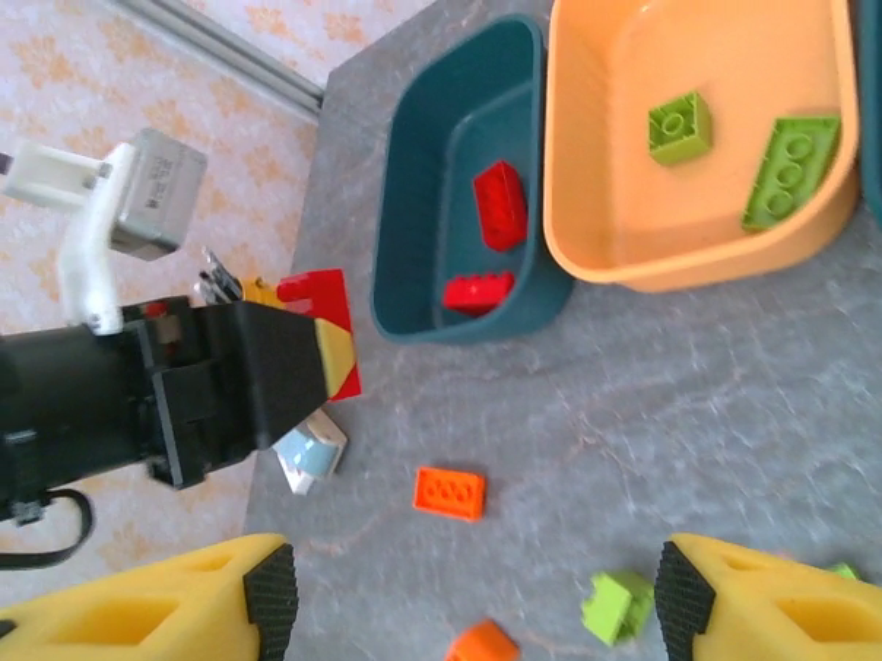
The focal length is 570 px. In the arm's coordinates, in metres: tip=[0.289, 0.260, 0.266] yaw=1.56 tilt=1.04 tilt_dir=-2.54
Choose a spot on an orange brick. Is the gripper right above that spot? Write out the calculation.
Orange brick: at (446, 492)
Where the gripper would land: (850, 548)
Offset right in the picture ≈ -0.257 m
Offset up in the picture ≈ 0.038 m
Picture right, in the arm's axes = (cos(yaw), sin(yaw)) = (cos(1.56), sin(1.56)) = (0.011, 1.000)
Picture up, in the arm's axes = (-sin(yaw), cos(yaw)) = (-1.000, 0.011)
Move = offset right · picture right + offset up · picture up = -0.257 · (0.011, 1.000) + 0.038 · (-1.000, 0.011) = (-0.041, -0.257) m
Target = tip + move = (0.289, 0.260) + (-0.041, -0.257) = (0.248, 0.003) m
Distance to move = √((-0.041)² + (-0.257)²) = 0.260 m
Lined up (within 0.02 m)? 0.260 ≥ 0.02, so no
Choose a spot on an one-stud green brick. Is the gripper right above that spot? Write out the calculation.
One-stud green brick: at (679, 124)
Where the gripper would land: (850, 548)
Offset right in the picture ≈ -0.042 m
Offset up in the picture ≈ 0.249 m
Picture right, in the arm's axes = (cos(yaw), sin(yaw)) = (cos(1.56), sin(1.56)) = (0.011, 1.000)
Picture up, in the arm's axes = (-sin(yaw), cos(yaw)) = (-1.000, 0.011)
Move = offset right · picture right + offset up · picture up = -0.042 · (0.011, 1.000) + 0.249 · (-1.000, 0.011) = (-0.249, -0.039) m
Target = tip + move = (0.289, 0.260) + (-0.249, -0.039) = (0.040, 0.221) m
Distance to move = √((-0.249)² + (-0.039)²) = 0.252 m
Lined up (within 0.02 m)? 0.252 ≥ 0.02, so no
